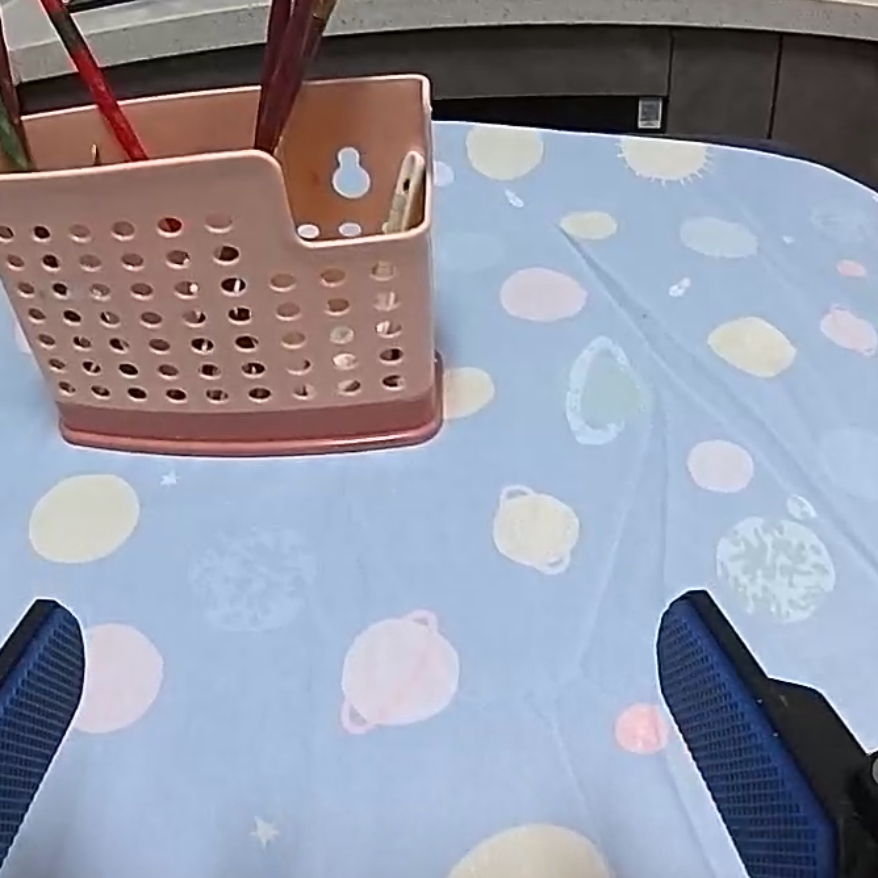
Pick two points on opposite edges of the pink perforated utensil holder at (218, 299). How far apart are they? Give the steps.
Physical span ≈ 15.8 cm
Edges: (190, 92), (214, 453)
Span in pixels = √((214 − 190)² + (453 − 92)²) = 362 px
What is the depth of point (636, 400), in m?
0.360
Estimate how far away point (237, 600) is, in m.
0.303
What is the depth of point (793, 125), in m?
0.751
